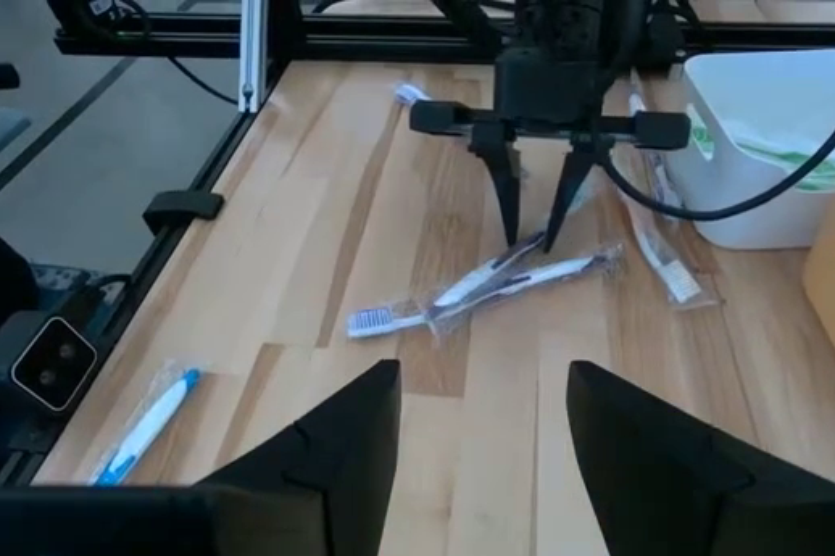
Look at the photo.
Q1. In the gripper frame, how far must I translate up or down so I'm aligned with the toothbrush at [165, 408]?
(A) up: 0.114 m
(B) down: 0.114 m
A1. (B)

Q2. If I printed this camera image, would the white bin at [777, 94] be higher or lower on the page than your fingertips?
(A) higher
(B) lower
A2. (A)

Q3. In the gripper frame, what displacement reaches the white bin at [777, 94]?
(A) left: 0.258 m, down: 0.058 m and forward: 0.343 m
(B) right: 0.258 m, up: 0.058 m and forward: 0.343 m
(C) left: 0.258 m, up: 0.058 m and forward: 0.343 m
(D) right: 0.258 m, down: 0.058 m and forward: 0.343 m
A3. (B)

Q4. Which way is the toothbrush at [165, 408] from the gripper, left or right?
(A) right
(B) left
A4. (B)

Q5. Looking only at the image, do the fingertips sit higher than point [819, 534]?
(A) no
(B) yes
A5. (B)

